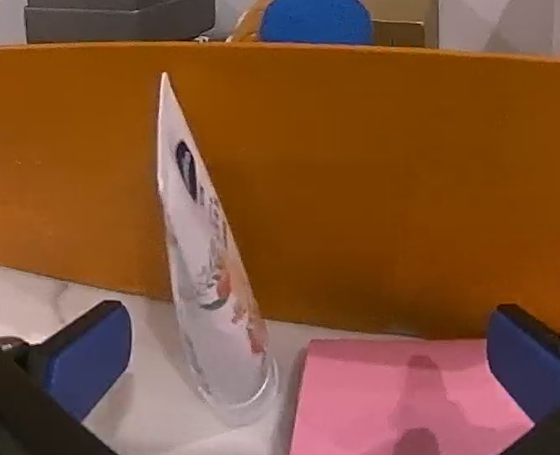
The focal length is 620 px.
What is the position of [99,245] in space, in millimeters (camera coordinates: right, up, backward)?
(-76, -8, -255)

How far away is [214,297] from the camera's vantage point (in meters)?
0.176

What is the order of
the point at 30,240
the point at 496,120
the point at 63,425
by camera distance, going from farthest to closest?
the point at 30,240 > the point at 496,120 > the point at 63,425

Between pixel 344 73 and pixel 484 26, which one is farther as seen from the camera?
pixel 484 26

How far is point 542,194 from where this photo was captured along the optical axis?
180mm

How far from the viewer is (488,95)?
0.165 m

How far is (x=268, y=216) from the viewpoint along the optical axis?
22.1 cm

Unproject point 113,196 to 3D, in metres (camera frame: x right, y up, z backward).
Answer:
(-0.064, 0.011, -0.235)

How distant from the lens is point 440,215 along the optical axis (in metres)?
0.198

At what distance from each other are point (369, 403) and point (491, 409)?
3.9 centimetres

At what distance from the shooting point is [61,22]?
0.287 meters

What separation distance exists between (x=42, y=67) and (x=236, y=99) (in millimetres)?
73

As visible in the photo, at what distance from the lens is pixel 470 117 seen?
17.2 centimetres

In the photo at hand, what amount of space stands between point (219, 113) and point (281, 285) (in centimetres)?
7.5

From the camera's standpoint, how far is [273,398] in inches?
8.68

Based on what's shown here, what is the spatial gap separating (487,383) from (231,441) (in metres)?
0.089

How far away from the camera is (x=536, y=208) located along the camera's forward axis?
7.23 inches

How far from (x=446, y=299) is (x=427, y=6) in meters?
0.171

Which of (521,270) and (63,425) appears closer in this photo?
(63,425)

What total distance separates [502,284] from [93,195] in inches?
6.14

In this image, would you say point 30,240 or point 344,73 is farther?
point 30,240

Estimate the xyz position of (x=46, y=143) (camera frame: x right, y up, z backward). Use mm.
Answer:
(-90, 31, -228)

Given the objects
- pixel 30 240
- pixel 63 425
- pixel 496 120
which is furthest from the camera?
pixel 30 240
